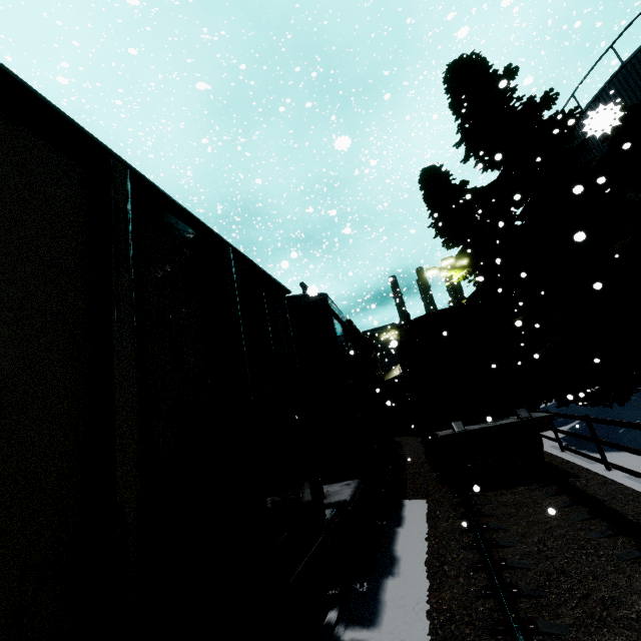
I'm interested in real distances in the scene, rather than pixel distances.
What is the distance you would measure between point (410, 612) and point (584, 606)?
1984 mm

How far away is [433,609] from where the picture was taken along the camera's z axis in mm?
4203

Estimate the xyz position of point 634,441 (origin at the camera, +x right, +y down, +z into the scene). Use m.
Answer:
(9.12, 3.51, 9.31)

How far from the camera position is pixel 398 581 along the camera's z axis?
4930 mm

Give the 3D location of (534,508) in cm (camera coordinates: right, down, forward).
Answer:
(432, 379, 647)

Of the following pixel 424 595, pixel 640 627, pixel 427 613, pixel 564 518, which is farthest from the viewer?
pixel 564 518

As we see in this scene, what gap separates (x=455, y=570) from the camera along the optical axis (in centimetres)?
489

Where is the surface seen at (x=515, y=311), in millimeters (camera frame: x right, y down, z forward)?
(10789, -471, 17750)

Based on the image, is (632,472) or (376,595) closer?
(376,595)

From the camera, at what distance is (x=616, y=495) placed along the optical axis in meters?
6.34

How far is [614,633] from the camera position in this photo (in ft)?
10.4

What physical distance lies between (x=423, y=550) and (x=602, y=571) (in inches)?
105

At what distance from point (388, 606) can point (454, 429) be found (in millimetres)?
5220

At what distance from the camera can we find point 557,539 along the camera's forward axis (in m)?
5.12

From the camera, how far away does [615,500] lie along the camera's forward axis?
6066mm

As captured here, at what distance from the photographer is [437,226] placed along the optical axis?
1992 cm

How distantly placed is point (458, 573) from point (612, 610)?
184 cm

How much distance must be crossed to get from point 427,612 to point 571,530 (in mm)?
2998

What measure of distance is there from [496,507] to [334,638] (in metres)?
4.83

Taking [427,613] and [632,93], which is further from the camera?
[632,93]

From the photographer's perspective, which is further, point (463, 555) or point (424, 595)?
point (463, 555)

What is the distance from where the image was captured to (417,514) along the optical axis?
7676 millimetres

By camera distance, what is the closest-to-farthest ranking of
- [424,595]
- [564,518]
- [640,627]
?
[640,627]
[424,595]
[564,518]
